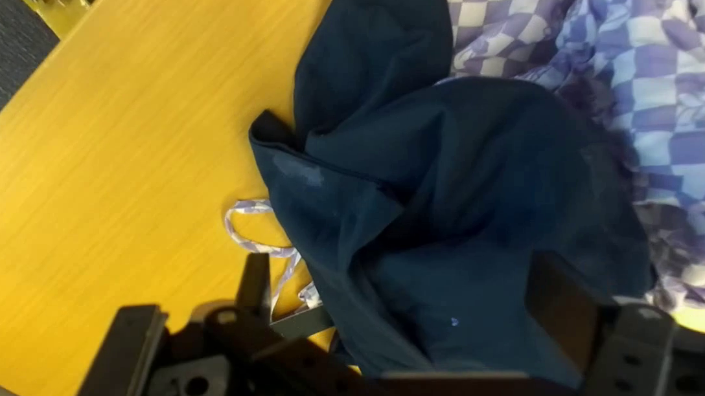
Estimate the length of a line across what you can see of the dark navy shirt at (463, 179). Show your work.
Actual size ≈ 19.1 cm
Edges: (335, 322), (545, 88)
Apparent size = √((545 - 335)² + (322 - 88)²) = 314 px
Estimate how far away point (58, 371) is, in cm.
38.5
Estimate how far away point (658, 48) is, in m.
0.23
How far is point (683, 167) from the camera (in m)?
0.22
